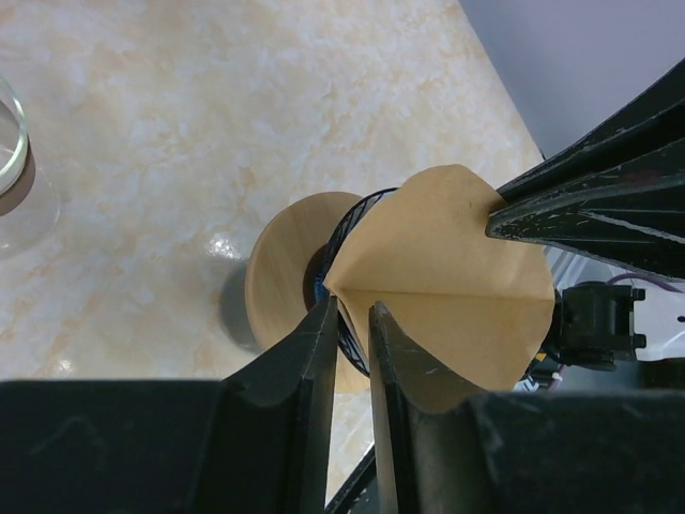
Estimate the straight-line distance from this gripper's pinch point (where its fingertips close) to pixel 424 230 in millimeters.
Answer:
44

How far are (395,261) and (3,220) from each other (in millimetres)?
279

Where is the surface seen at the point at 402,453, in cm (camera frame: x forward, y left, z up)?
(5.5, -0.7, -2.6)

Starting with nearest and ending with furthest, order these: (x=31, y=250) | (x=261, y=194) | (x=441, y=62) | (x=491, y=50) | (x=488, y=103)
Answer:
(x=31, y=250) → (x=261, y=194) → (x=441, y=62) → (x=488, y=103) → (x=491, y=50)

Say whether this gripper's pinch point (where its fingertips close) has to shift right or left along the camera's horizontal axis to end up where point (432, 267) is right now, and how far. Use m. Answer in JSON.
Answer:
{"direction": "right", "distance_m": 0.034}

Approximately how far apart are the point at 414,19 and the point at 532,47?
0.20 m

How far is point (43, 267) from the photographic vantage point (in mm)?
288

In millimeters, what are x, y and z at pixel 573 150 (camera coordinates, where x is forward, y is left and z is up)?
(157, -85, 41)

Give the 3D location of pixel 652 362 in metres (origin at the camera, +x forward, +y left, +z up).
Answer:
(0.698, -0.514, -0.177)

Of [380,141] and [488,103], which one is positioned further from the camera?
[488,103]

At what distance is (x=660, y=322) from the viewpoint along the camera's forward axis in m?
0.39

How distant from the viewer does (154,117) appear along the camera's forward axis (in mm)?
342

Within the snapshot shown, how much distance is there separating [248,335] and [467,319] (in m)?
0.23

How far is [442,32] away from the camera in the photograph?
55.4 cm

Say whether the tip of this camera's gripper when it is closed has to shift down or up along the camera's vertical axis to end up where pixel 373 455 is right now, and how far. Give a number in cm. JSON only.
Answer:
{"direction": "down", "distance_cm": 17.5}

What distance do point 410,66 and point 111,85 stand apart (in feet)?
1.10

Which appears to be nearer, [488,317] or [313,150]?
[488,317]

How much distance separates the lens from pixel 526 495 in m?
0.03

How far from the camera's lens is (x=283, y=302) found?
0.749 feet

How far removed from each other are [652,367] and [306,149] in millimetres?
685

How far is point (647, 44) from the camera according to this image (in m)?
0.53

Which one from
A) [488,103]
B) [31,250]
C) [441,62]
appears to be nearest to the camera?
[31,250]

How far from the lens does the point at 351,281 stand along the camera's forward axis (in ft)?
0.50

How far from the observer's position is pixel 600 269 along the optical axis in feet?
2.17

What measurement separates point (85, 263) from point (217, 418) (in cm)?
32.4

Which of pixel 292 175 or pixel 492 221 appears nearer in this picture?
pixel 492 221

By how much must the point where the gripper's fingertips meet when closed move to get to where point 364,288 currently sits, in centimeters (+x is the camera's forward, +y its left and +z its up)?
(0.9, -0.5, 0.7)
